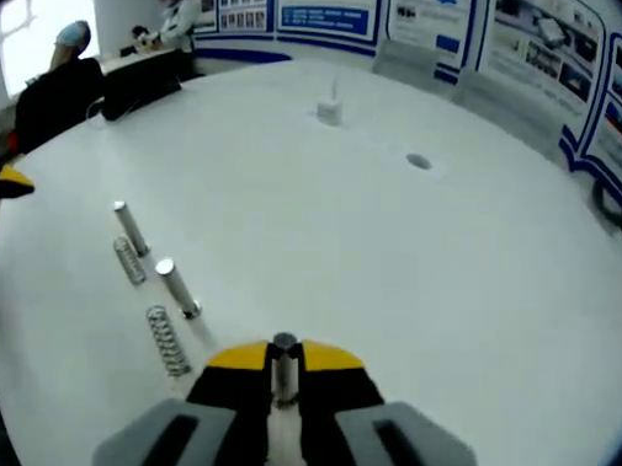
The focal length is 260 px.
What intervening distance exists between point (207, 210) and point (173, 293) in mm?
121

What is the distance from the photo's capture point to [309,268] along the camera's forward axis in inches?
8.30

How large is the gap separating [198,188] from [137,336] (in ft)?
0.58

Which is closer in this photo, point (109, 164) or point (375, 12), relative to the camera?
point (109, 164)

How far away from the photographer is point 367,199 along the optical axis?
0.28m

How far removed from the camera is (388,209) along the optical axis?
27.2 cm

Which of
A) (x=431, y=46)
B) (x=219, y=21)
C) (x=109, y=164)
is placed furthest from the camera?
(x=219, y=21)

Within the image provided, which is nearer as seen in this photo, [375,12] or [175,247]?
[175,247]

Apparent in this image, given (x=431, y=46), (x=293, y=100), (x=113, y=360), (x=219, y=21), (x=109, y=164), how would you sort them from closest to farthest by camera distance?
(x=113, y=360), (x=109, y=164), (x=293, y=100), (x=431, y=46), (x=219, y=21)

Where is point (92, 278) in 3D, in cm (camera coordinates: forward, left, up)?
(17.1, 19.5, -4.5)

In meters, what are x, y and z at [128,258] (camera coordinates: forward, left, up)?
(0.187, 0.160, -0.025)

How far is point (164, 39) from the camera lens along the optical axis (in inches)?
58.45

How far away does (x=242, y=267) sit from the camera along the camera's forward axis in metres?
0.20

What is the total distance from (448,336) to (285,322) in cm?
13.1

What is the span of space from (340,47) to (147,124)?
2.18 meters

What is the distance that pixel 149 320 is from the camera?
6.17 inches

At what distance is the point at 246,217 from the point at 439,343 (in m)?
0.20

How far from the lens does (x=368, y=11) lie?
4.925ft

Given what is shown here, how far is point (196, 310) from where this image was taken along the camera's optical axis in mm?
168

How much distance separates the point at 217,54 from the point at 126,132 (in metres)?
3.65

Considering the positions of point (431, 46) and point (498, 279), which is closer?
point (498, 279)

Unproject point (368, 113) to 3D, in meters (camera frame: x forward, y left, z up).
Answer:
(0.480, -0.122, 0.241)

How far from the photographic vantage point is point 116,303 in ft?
0.53
